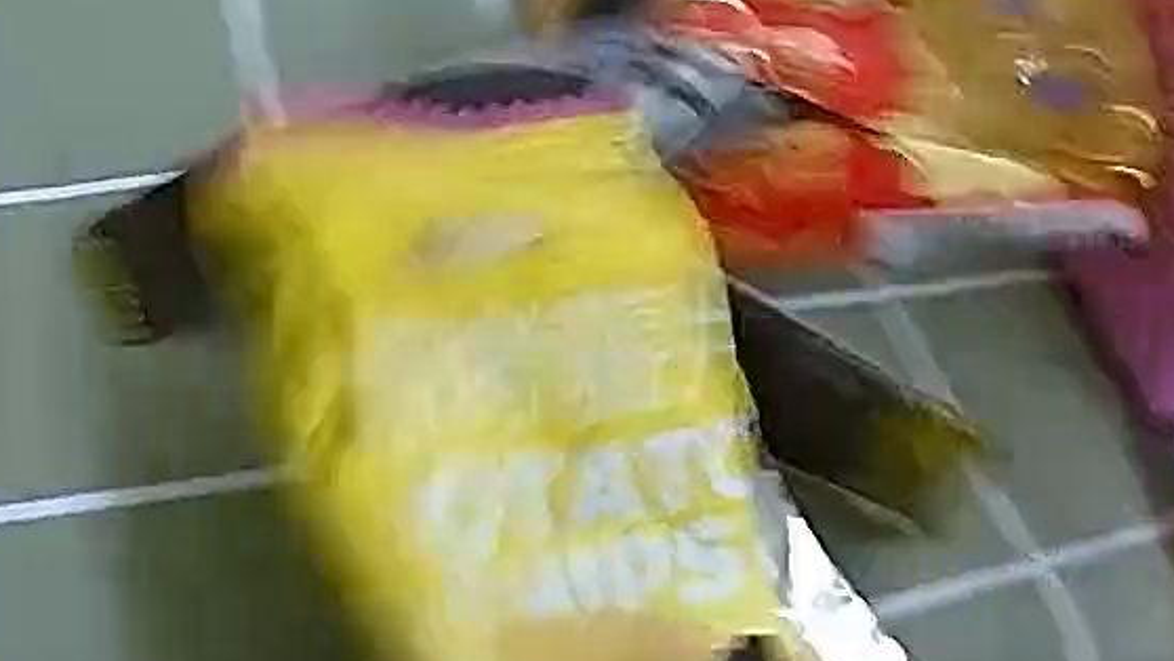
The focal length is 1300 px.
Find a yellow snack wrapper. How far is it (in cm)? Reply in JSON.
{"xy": [499, 382], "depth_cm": 11.4}
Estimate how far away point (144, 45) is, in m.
0.18
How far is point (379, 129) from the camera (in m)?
0.13
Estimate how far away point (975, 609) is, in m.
0.16
